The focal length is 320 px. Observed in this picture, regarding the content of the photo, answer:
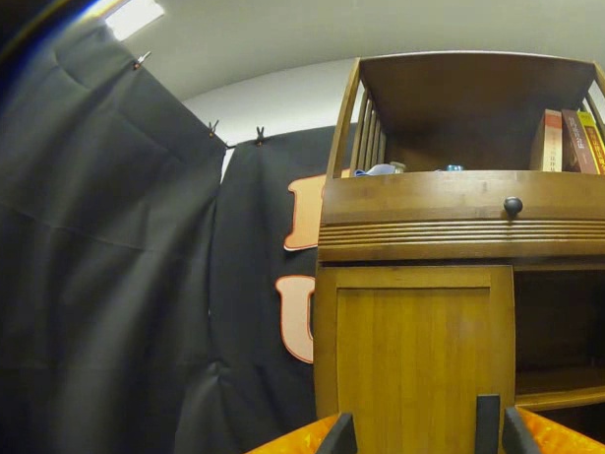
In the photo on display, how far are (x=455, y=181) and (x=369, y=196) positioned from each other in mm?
134

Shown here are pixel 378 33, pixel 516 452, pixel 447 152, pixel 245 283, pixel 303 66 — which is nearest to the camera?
pixel 516 452

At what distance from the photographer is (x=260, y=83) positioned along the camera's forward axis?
234.1 centimetres

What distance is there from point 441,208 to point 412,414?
0.331m

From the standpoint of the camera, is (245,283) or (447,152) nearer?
(447,152)

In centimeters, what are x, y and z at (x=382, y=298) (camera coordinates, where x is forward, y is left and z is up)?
(40.3, -10.5, -11.0)

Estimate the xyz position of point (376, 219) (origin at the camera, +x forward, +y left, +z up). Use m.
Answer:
(0.451, -0.107, 0.013)

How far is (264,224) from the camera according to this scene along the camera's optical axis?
3.916ft

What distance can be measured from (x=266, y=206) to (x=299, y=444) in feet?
3.741

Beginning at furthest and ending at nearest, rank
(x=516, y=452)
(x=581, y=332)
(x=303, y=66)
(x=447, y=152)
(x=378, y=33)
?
(x=303, y=66), (x=378, y=33), (x=447, y=152), (x=581, y=332), (x=516, y=452)

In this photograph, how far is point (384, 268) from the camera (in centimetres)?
41.5

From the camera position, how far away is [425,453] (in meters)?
0.296

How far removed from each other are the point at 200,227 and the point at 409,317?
964mm

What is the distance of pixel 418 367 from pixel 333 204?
0.303m

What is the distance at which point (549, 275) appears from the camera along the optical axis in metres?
0.339

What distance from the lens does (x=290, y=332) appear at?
97.7 cm

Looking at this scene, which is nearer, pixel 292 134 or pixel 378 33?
pixel 292 134

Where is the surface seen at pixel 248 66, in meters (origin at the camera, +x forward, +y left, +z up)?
(2.381, 0.610, 1.528)

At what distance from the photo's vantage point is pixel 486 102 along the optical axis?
717 mm

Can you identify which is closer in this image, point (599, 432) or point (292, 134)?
point (599, 432)

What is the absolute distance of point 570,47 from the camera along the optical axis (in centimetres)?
131.9

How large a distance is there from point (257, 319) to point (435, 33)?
2.256 metres

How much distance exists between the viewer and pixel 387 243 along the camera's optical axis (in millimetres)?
425
